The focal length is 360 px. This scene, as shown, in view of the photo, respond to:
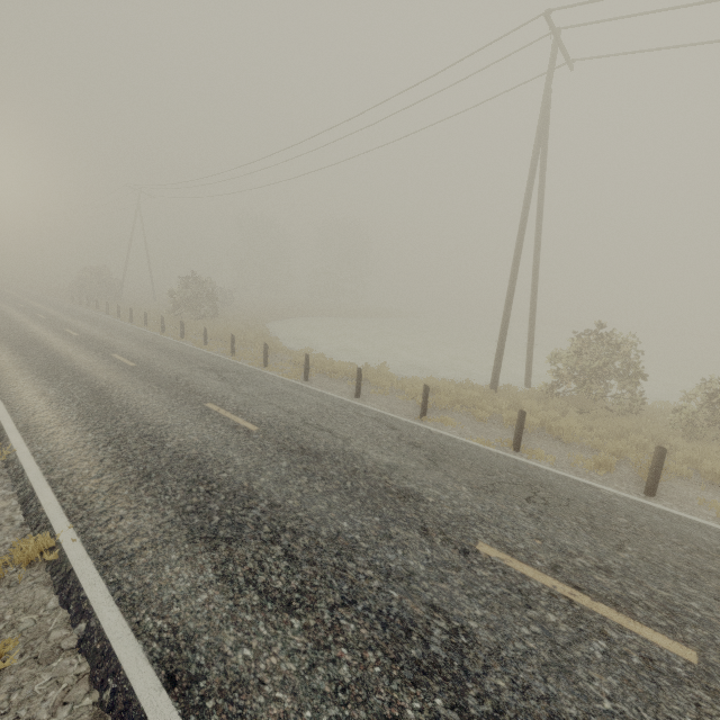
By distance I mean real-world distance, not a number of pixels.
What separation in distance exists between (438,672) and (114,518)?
14.9ft

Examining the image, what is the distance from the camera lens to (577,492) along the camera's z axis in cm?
668

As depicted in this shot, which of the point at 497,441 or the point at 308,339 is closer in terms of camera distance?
the point at 497,441

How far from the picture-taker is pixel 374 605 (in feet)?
12.7

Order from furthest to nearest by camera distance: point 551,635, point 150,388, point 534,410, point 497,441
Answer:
point 534,410, point 150,388, point 497,441, point 551,635

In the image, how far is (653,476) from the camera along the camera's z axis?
23.1 feet

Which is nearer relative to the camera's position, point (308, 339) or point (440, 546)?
point (440, 546)

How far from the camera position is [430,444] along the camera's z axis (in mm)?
8195

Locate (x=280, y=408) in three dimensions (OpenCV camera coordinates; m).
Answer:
(-2.11, 1.30, 9.59)

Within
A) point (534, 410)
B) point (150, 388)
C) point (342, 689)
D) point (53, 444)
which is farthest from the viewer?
point (534, 410)

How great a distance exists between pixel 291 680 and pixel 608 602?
3579mm

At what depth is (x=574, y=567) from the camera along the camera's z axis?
4645 mm

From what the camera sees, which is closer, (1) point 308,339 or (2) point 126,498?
(2) point 126,498

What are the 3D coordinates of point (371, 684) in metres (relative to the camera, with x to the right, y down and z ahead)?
(0.10, 2.82, 3.13)

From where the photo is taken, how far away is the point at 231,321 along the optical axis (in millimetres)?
26891

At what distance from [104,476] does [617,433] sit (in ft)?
40.8

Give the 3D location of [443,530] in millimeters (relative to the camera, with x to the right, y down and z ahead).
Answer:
(1200, 2441, 5156)

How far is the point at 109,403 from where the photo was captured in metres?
9.07

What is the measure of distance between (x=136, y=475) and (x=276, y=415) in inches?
137

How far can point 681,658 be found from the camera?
139 inches

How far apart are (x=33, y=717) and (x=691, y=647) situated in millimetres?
6051
